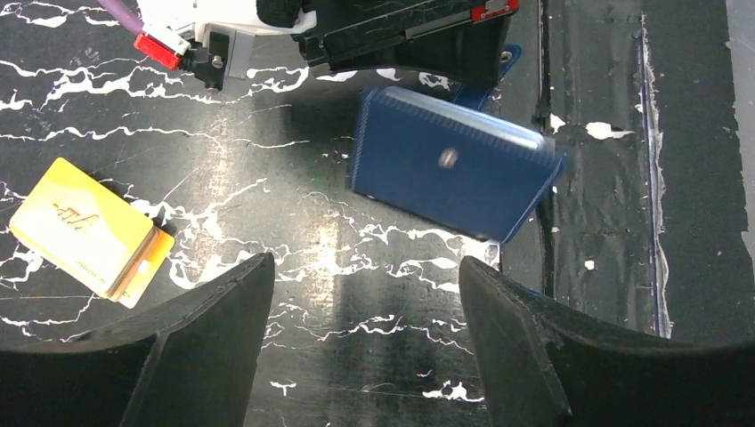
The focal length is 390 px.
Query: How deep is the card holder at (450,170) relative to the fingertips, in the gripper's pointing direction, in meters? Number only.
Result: 0.071
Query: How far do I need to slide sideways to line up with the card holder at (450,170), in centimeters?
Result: 4.5 to the right
